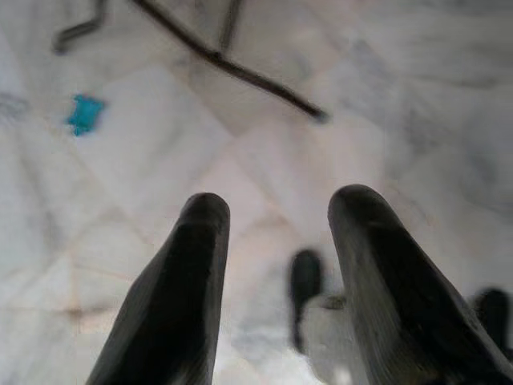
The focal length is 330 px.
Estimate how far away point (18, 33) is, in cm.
79.3
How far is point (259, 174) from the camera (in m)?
0.652
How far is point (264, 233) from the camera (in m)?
0.644
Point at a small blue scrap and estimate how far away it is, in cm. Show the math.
Position in the image: (84, 113)
Edge pixels: (71, 111), (98, 121)
Span in pixels = sqrt((98 - 71)^2 + (121 - 111)^2) = 29 px
Physical span ≈ 6.8 cm
Distance from the camera = focal length * physical span / span in pixels = 330 * 6.8 / 29 = 77.4 cm
